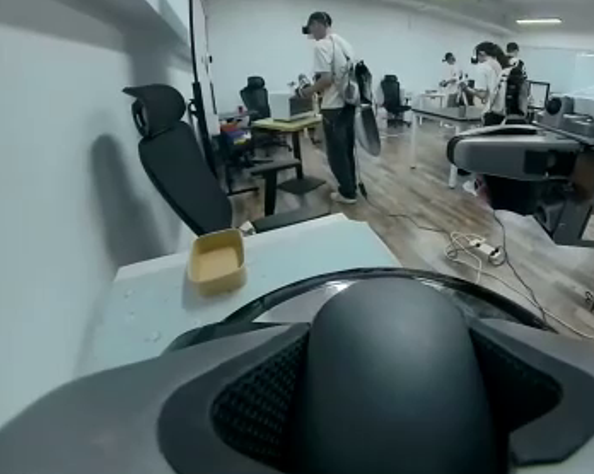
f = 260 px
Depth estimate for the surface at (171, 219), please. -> around 145.3 centimetres
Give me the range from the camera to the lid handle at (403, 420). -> around 7.1 centimetres
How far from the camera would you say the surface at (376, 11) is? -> around 385.2 centimetres
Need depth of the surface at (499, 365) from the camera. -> around 7.1 centimetres
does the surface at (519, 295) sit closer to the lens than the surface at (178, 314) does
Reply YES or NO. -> NO
